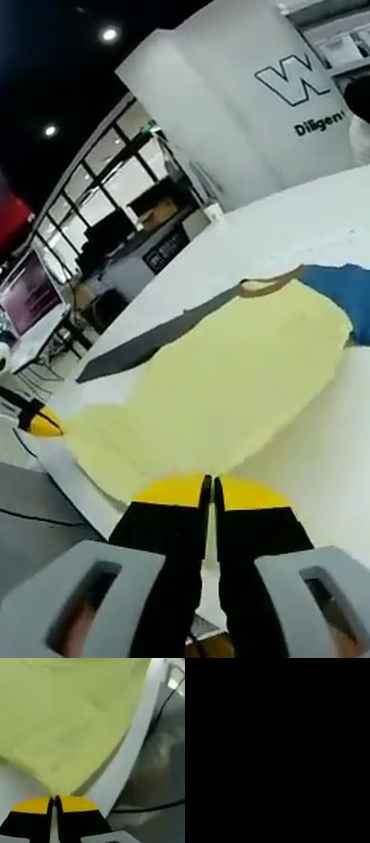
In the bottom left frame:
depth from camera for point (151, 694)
Looks like 399mm.
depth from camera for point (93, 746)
Looks like 224mm.
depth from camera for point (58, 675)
Looks like 268mm.
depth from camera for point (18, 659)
Looks like 249mm.
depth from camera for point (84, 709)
Looks like 250mm.
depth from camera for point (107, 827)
Looks like 78mm.
